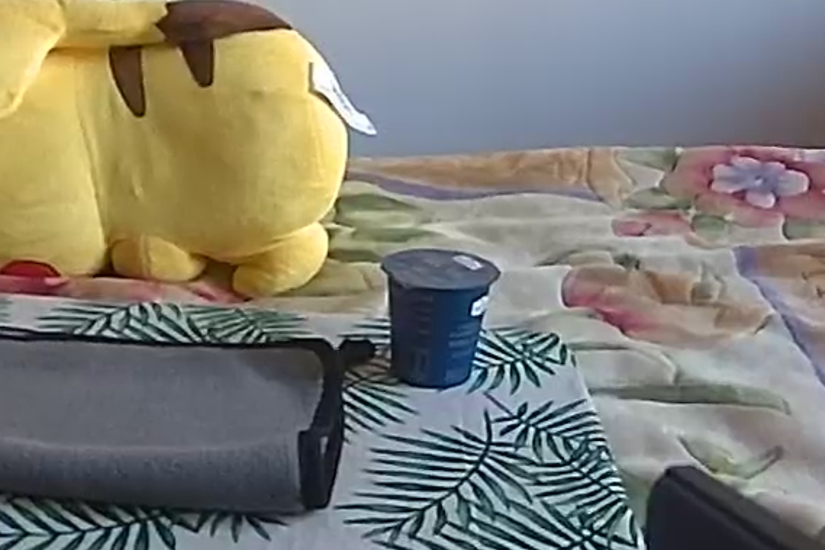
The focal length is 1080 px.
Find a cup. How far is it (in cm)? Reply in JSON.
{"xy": [441, 314], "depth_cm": 58.3}
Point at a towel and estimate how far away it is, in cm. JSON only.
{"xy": [61, 421], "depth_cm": 51.9}
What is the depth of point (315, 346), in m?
0.60
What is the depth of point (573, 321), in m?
0.73
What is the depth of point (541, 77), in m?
1.73
